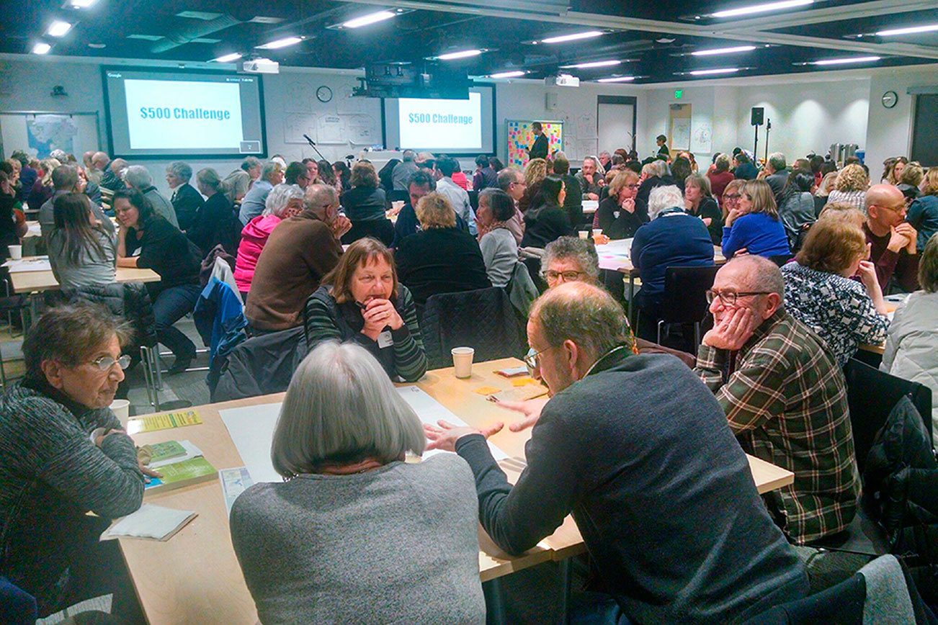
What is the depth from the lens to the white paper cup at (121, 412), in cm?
232.4
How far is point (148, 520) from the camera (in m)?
1.76
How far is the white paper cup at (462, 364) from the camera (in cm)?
284.4
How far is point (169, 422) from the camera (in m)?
2.39
